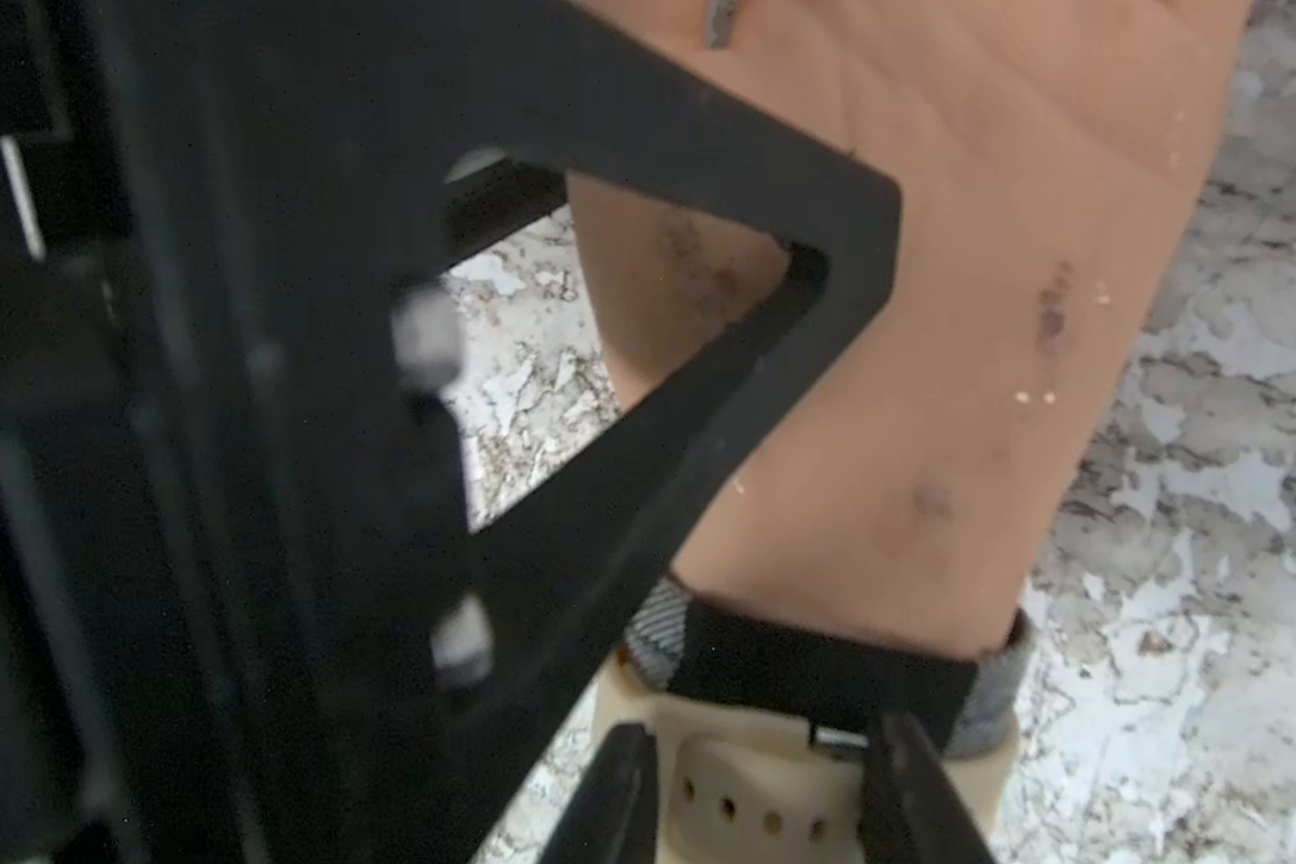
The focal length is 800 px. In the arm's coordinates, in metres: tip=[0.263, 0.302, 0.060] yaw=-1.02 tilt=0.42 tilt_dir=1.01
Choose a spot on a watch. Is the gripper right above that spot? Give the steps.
Watch: pixel (739, 853)
Where the gripper would land: (798, 583)
Offset right in the image ≈ 0.000 m
Offset up in the image ≈ -0.009 m
Image right, in the arm's axes = (cos(yaw), sin(yaw)) = (cos(-1.02), sin(-1.02)) = (0.523, -0.852)
Image up, in the arm's axes = (-sin(yaw), cos(yaw)) = (0.852, 0.523)
Move = offset right * image right + offset up * image up = 0.000 * (0.523, -0.852) + (-0.009) * (0.852, 0.523) = (-0.008, -0.005) m
Goal = tip + move = (0.263, 0.302) + (-0.008, -0.005) = (0.255, 0.297) m
Distance to move = sqrt((-0.008)^2 + (-0.005)^2) = 0.009 m
Lined up (within 0.02 m)? 0.009 < 0.02, so yes
